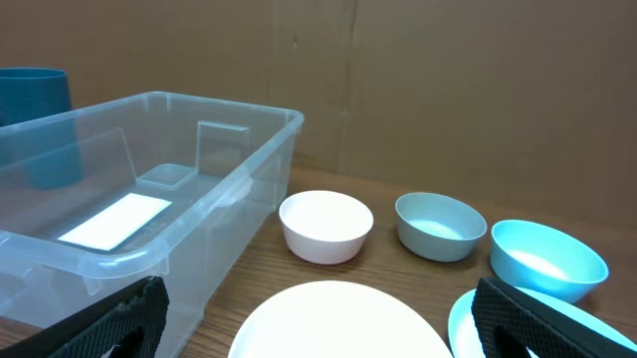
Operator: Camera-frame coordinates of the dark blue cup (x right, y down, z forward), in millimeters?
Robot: (-314, -34, 366)
